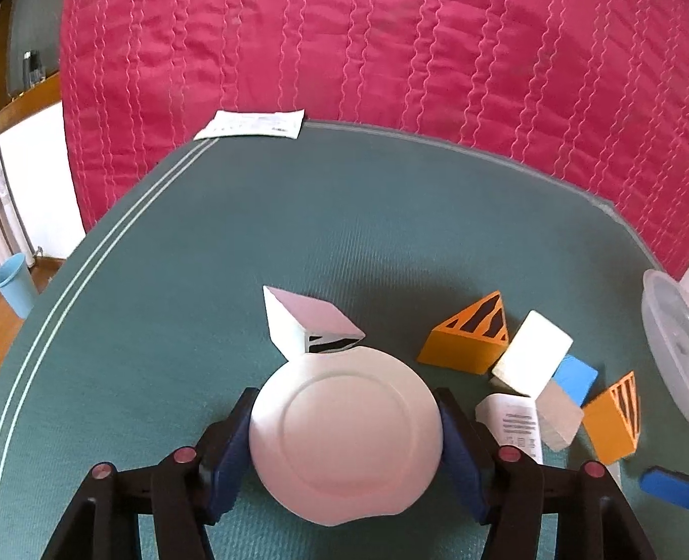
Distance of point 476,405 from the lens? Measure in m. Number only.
0.141
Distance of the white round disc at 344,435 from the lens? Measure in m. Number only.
0.095
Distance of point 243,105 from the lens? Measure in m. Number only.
0.442
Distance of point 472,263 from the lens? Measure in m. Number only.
0.227
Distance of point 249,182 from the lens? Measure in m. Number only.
0.280
